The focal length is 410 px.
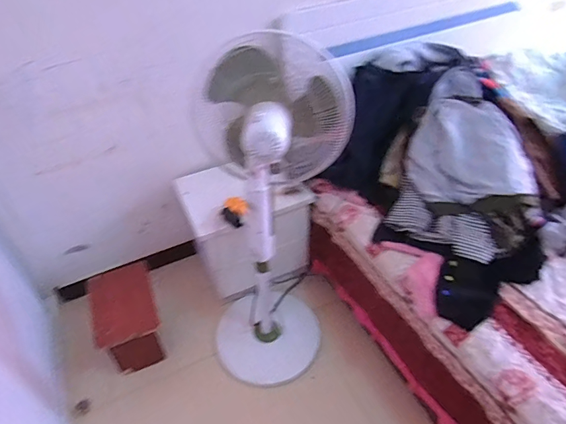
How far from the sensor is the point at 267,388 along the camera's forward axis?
1622 millimetres

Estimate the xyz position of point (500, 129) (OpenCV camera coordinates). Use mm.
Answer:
(715, -274, 1395)

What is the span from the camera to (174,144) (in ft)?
5.98

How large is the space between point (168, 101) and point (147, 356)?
103.0cm

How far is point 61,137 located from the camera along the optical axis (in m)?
1.58

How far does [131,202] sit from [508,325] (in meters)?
1.54

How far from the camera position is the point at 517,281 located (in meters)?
1.27

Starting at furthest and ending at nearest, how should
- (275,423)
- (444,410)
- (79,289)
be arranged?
(79,289)
(275,423)
(444,410)

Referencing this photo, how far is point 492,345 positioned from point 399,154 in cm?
70.8

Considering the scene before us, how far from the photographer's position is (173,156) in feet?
6.06

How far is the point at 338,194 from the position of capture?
5.408 ft

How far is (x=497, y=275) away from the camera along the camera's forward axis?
1.27 m

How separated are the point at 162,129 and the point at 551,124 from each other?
1.61 metres

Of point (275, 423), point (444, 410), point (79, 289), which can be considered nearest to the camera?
point (444, 410)

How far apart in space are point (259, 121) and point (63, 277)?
4.214 feet

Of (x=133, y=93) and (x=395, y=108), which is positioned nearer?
(x=133, y=93)

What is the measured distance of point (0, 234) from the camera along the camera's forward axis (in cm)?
151.8

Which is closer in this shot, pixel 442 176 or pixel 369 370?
pixel 442 176

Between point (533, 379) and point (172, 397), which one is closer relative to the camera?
point (533, 379)

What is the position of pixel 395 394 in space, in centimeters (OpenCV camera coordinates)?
(40.4, 65.7, 150.7)

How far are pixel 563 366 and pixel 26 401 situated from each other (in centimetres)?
145.7

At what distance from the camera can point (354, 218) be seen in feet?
4.93

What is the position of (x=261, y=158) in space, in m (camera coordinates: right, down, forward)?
(-0.054, -0.133, 1.020)
